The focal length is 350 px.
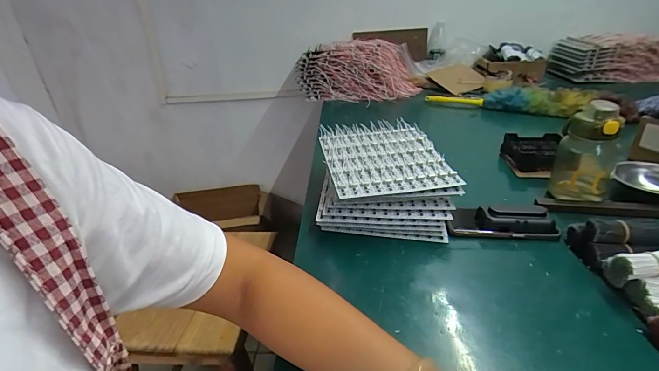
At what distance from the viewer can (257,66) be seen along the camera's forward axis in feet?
4.745

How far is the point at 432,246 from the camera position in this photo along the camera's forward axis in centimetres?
53.4

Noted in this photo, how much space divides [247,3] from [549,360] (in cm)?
139.3

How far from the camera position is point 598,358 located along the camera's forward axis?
0.365 metres

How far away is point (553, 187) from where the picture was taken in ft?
2.100

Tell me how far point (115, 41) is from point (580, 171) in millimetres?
1601

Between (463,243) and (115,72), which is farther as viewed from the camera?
(115,72)

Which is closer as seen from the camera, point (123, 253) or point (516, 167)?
point (123, 253)

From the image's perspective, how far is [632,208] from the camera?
1.856 ft

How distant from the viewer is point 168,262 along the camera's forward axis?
0.267m

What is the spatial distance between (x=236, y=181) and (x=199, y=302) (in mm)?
1439

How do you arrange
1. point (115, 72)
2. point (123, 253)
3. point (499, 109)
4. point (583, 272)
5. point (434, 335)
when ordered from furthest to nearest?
1. point (115, 72)
2. point (499, 109)
3. point (583, 272)
4. point (434, 335)
5. point (123, 253)

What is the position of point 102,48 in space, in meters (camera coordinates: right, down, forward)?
(-0.903, -0.546, 1.401)

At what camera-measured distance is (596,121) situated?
542mm

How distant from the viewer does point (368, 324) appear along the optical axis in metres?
0.316

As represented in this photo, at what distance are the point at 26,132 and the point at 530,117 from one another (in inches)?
43.71

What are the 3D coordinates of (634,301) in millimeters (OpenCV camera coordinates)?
(361, 138, 417)

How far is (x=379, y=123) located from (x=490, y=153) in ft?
1.899

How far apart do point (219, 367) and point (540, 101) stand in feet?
3.386

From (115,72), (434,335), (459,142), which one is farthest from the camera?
(115,72)

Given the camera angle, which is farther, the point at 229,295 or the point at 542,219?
the point at 542,219

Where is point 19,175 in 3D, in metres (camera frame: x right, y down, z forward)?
(-0.161, -0.005, 0.183)

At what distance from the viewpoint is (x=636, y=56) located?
114.2 centimetres
